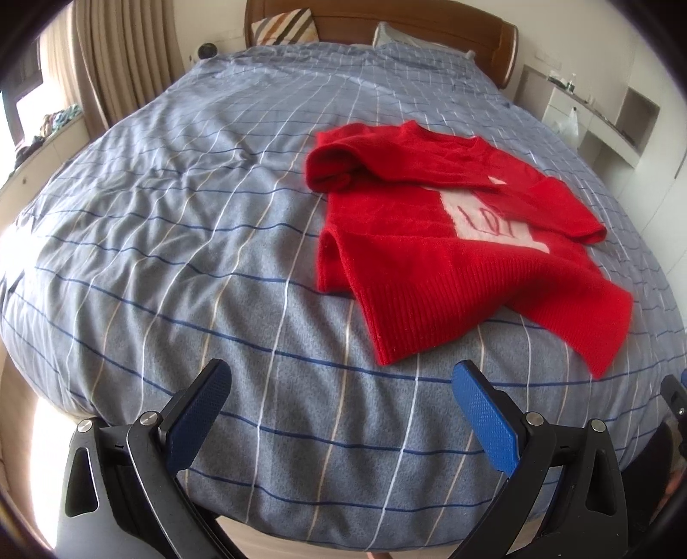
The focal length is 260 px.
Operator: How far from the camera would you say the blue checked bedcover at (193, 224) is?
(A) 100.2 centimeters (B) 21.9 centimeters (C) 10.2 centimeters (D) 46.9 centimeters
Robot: B
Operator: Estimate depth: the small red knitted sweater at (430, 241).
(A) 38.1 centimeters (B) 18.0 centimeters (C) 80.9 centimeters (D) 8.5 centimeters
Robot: B
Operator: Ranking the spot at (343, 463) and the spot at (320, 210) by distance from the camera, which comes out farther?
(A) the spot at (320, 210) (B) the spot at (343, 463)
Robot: A
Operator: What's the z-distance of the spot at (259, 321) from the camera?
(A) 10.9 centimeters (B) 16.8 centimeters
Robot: B
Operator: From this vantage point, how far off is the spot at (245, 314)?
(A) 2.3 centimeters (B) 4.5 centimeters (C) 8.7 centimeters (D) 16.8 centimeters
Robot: D
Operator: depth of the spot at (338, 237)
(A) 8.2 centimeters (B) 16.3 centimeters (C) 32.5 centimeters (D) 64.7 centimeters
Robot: B
